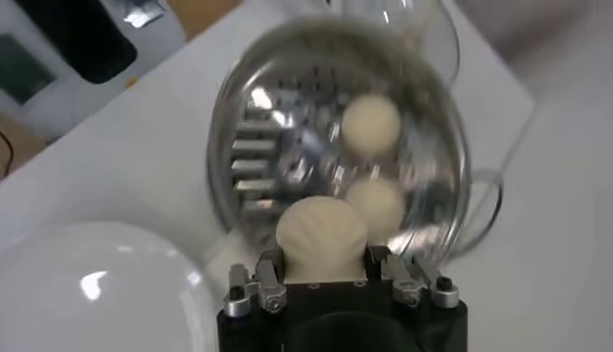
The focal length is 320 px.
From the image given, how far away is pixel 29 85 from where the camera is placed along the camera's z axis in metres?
0.871

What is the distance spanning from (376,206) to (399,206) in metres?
0.032

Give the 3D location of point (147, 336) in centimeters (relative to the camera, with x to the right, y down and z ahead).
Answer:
(-21.8, 20.9, 42.1)

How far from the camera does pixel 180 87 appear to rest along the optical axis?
0.496 meters

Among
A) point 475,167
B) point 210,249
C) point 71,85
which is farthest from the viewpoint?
point 71,85

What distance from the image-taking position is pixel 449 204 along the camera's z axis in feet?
1.224

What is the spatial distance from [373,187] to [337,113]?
0.107 meters

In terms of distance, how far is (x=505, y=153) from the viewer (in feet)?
2.185

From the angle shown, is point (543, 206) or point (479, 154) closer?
point (543, 206)

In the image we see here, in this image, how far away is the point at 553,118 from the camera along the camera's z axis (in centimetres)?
66.0

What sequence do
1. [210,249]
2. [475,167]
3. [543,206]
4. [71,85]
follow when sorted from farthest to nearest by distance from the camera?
[71,85]
[475,167]
[543,206]
[210,249]

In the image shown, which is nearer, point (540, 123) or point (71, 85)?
point (540, 123)

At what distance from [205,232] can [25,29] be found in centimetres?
89.6

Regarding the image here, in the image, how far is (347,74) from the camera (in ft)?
1.368

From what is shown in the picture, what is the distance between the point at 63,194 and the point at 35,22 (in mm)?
652

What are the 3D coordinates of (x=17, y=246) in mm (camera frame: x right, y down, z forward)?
(-360, 82, 389)

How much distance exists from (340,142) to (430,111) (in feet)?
0.397

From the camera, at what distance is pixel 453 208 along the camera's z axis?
14.35 inches

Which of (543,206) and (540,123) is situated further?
(540,123)

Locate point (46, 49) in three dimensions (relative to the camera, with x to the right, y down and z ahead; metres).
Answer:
(-0.741, -0.367, 0.885)

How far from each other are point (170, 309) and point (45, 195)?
0.730 feet

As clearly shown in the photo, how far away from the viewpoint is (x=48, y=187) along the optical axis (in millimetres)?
415

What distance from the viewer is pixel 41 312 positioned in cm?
38.9
